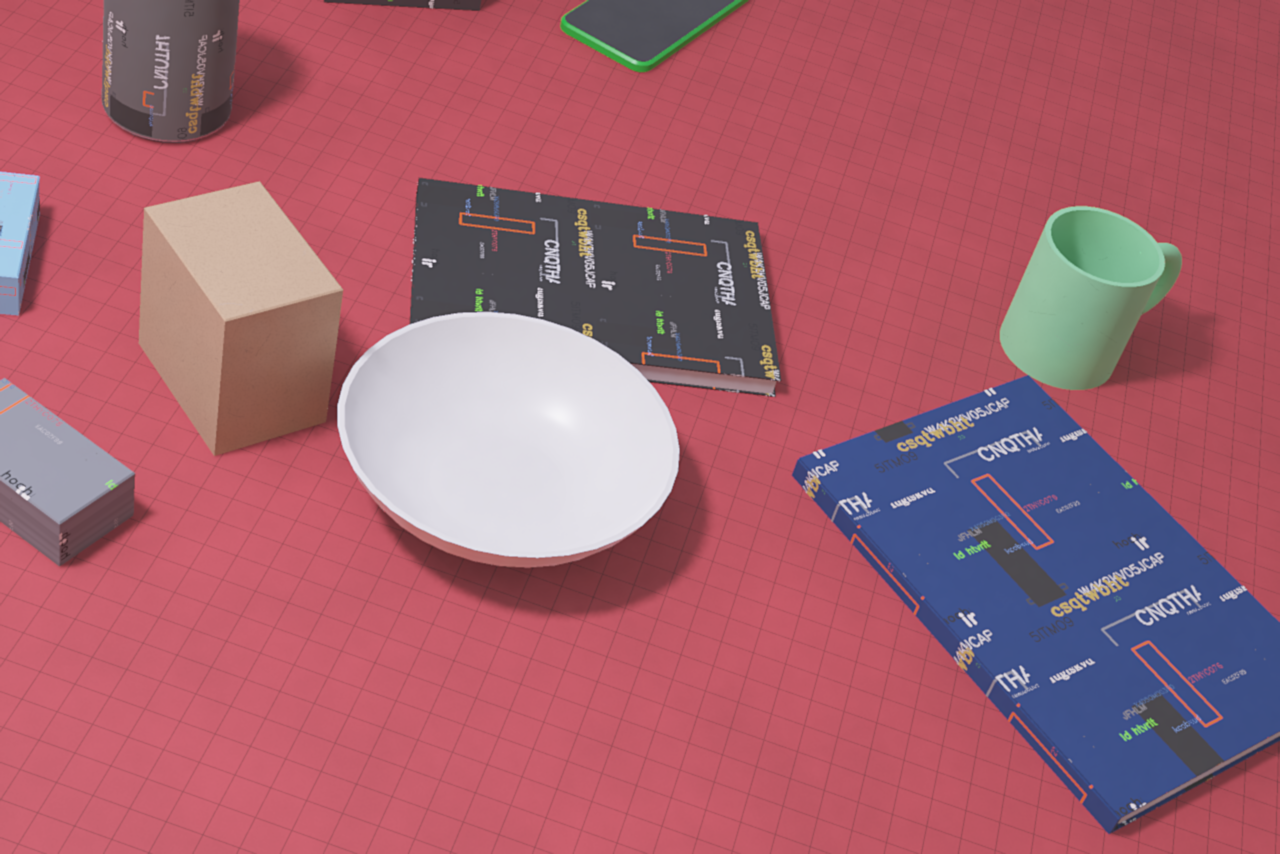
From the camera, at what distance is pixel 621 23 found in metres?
1.31

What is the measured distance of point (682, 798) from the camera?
886mm

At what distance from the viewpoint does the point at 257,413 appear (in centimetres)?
97.2

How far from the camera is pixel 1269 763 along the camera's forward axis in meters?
0.97

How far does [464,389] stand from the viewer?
1026 mm

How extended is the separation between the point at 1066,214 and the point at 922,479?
198mm

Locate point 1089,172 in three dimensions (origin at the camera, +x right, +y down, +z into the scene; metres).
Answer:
(0.298, -0.169, 1.316)

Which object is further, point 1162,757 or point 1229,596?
point 1229,596

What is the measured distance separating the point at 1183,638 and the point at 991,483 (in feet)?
0.42

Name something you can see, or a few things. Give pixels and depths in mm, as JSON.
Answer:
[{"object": "box", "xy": [238, 316], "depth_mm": 918}]

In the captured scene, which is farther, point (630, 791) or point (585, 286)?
point (585, 286)

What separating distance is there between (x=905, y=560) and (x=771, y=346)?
6.35 inches

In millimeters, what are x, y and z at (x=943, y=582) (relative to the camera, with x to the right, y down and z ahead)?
(152, 78, 997)

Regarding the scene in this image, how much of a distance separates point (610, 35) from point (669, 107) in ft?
0.23

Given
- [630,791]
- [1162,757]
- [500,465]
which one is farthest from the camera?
[500,465]

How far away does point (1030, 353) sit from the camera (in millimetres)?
1143

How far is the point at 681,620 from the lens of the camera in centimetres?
96.1

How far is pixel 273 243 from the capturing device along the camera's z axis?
95.9 cm
